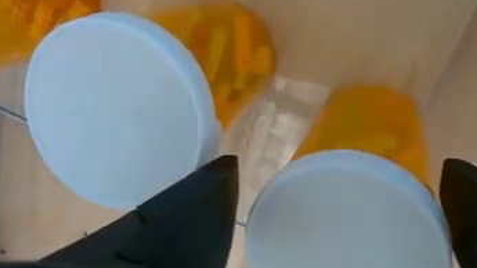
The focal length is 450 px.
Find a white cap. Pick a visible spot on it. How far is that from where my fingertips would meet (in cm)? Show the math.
Where the fingertips would meet: at (342, 182), depth ≈ 11.0 cm
White cap: at (347, 238), depth ≈ 9.4 cm
Ahead = object depth − fingertip depth = 9.4 − 11.0 = -1.6 cm
Right of the fingertips ≈ 0.0 cm
Down from the fingertips ≈ 0.9 cm
Distance = √(ahead² + right² + down²) = √((-1.6)² + 0.0² + 0.9²) = 1.8 cm
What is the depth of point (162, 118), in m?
0.10
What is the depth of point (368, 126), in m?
0.12
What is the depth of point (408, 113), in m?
0.14
